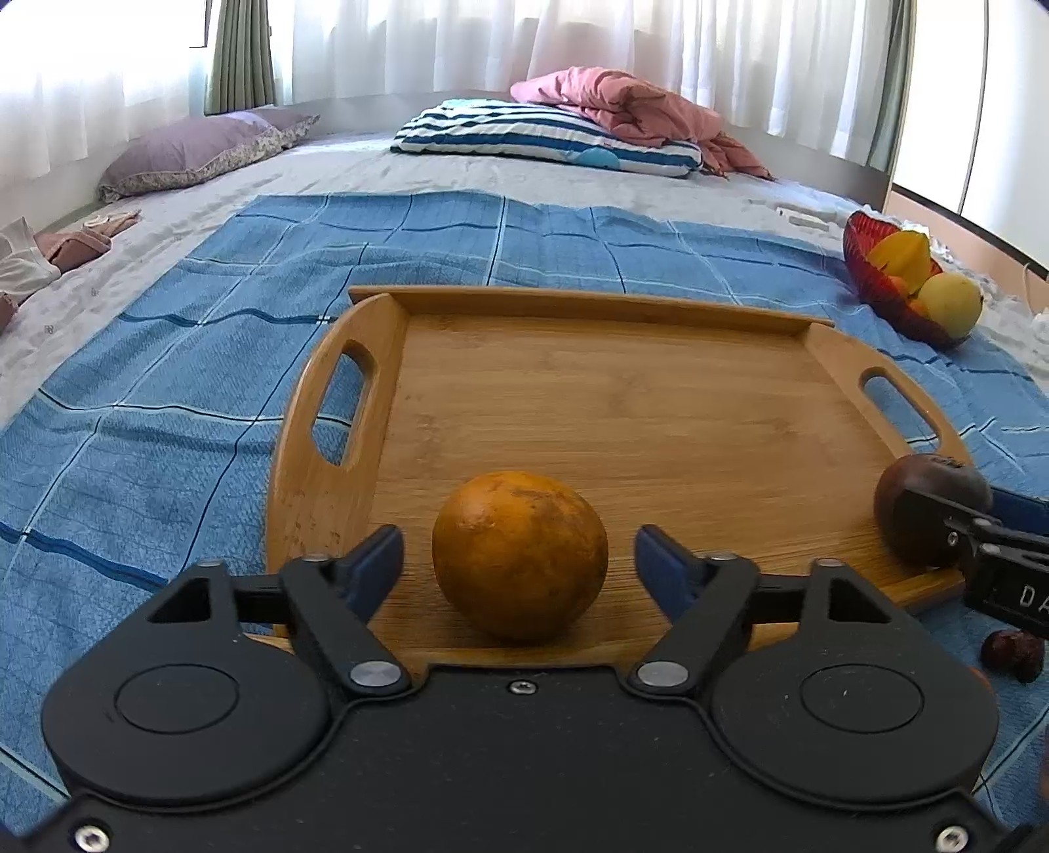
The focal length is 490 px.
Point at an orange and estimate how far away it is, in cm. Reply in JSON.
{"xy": [520, 555], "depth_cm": 12.3}
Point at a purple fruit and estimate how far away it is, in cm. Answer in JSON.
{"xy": [898, 499], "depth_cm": 16.5}
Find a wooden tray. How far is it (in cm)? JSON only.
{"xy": [656, 407], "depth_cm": 25.5}
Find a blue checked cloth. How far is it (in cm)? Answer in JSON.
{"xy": [164, 407], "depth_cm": 22.5}
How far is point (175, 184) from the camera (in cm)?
79.0
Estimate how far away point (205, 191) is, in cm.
71.2
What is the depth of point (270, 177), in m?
0.78
